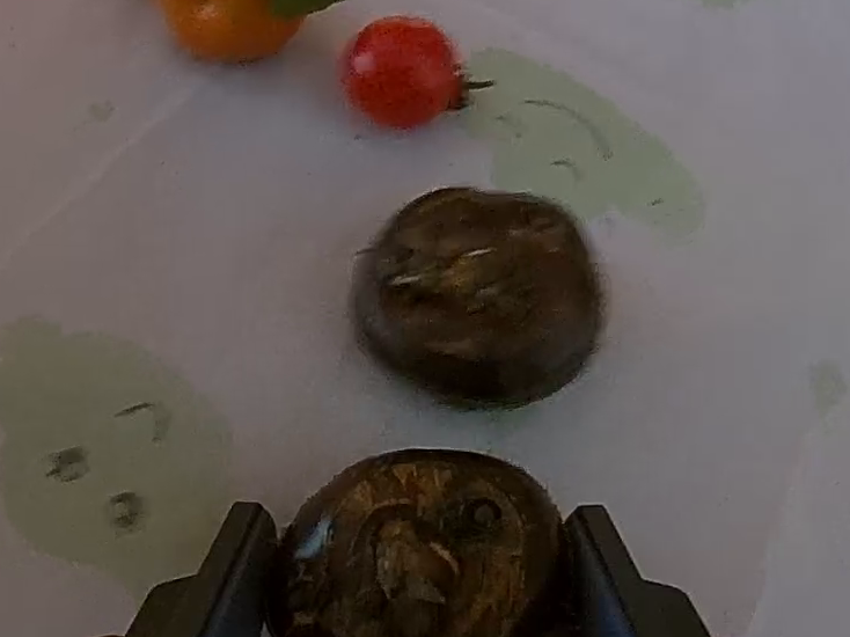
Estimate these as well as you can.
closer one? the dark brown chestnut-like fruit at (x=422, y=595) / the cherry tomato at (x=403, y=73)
the dark brown chestnut-like fruit

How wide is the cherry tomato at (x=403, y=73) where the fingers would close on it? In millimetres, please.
25 millimetres

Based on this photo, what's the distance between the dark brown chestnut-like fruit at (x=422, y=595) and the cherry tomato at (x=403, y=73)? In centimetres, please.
10.5 centimetres

